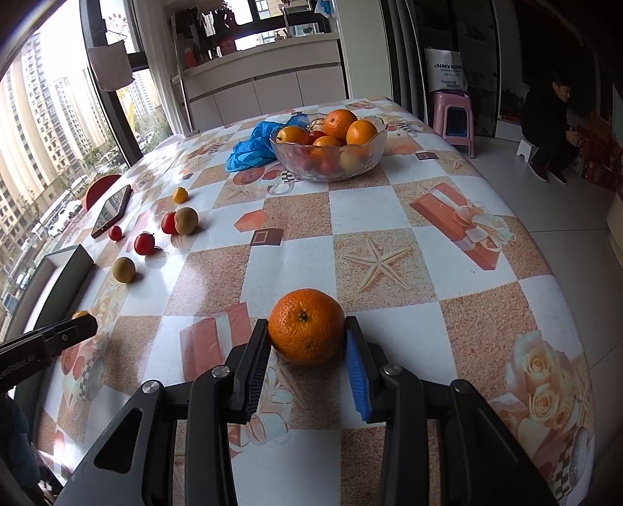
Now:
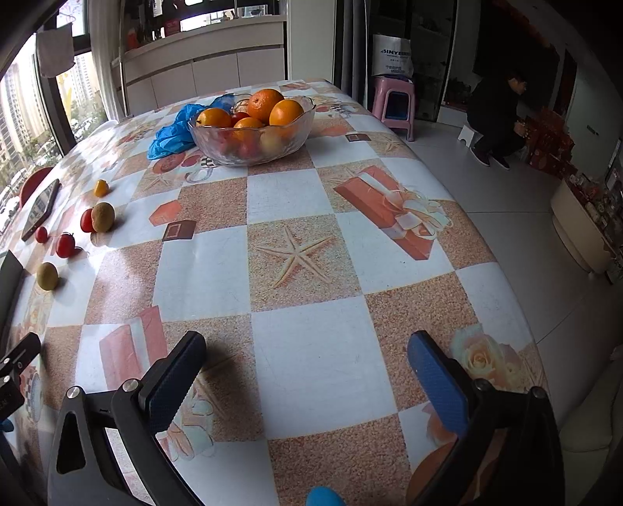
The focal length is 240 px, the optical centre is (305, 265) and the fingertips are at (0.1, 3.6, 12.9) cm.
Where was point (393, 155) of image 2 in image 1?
[460, 173]
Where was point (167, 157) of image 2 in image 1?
[246, 170]
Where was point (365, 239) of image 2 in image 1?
[439, 251]
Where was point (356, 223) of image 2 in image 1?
[431, 236]
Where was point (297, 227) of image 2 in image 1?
[378, 238]
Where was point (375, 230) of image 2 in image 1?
[448, 242]
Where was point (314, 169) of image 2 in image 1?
[390, 186]
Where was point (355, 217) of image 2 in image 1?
[429, 231]
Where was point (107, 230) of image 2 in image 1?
[190, 233]
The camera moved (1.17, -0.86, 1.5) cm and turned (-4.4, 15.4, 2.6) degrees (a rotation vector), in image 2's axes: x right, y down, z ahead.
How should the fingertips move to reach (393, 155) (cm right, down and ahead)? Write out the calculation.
In image 1: (460, 173)
Lens distortion: too large to triangulate
Depth by eye ~ 21.4 cm
Right of the camera ~ 9.0 cm
Down from the camera ~ -11.2 cm
Offset = (right, down, depth) - fingertips = (9.0, -11.2, 21.4) - (0.1, 3.6, 12.9) = (8.9, -14.8, 8.5) cm
Is that point where the fingertips would close? no
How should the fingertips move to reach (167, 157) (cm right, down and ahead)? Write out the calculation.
In image 1: (246, 170)
Lens distortion: too large to triangulate
Depth by eye ~ 23.8 cm
Right of the camera ~ -17.1 cm
Down from the camera ~ -13.4 cm
Offset = (right, down, depth) - fingertips = (-17.1, -13.4, 23.8) - (0.1, 3.6, 12.9) = (-17.2, -17.0, 10.9) cm
Is that point where the fingertips would close? no
